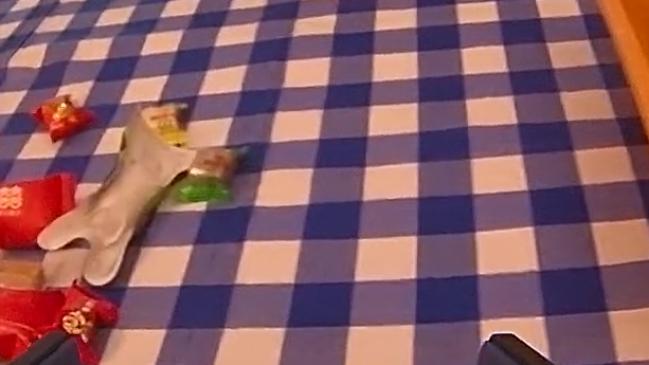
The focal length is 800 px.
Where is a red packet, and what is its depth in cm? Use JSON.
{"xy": [2, 215], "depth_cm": 41.4}
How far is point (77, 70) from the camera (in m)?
0.571
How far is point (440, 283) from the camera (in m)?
0.348
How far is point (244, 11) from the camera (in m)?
0.587
